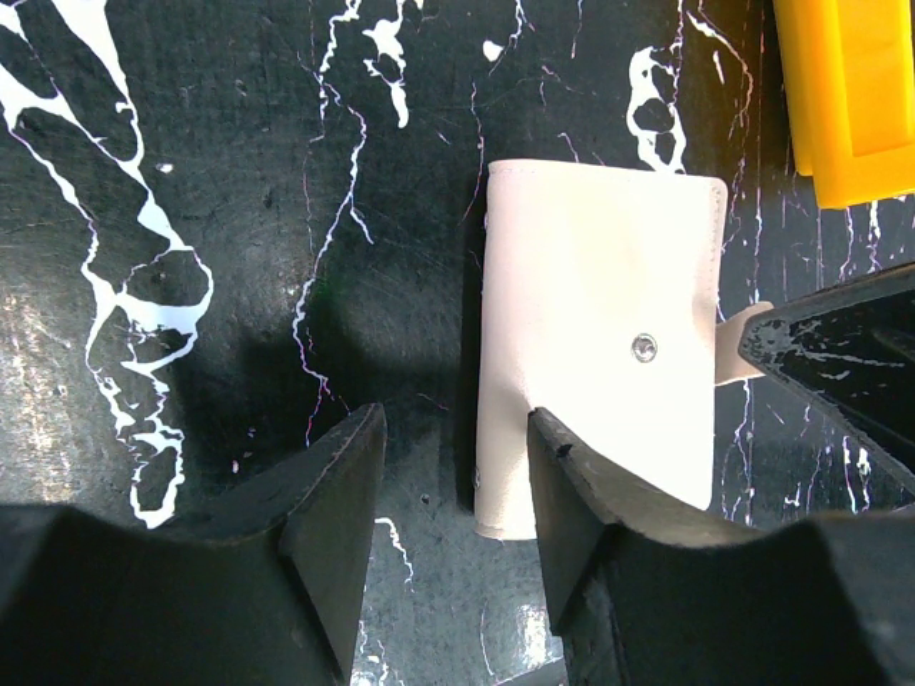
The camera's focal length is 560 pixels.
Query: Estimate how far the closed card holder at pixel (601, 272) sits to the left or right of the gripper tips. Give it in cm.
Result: right: 4.1
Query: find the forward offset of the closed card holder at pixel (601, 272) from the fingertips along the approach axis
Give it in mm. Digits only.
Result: 36
